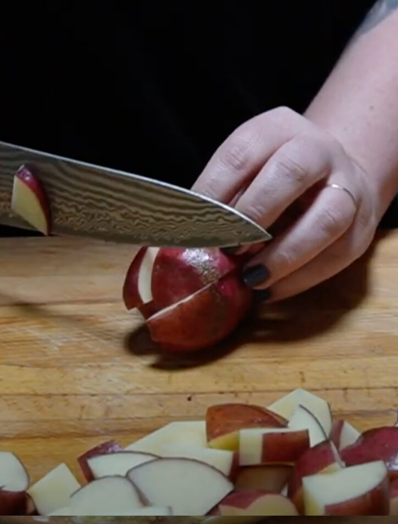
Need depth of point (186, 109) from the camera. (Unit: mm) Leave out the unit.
958
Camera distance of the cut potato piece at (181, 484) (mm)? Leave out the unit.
723
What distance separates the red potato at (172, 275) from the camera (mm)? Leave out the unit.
815
